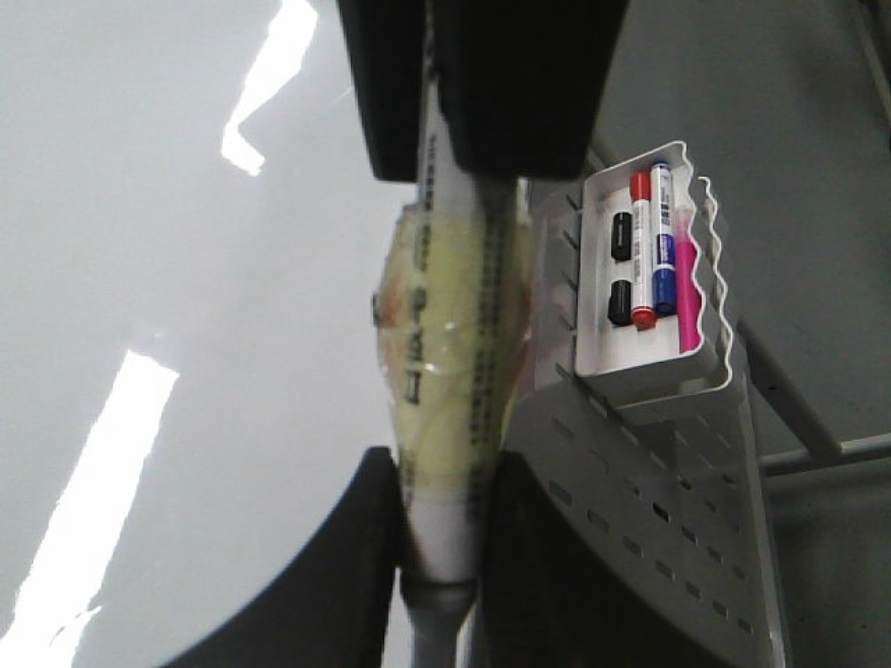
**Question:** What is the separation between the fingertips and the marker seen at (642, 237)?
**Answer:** About 42.9 cm from the marker seen at (642, 237).

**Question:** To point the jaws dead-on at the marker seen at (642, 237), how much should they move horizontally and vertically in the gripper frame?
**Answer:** Go 15.2 cm to the right and 5.9 cm down.

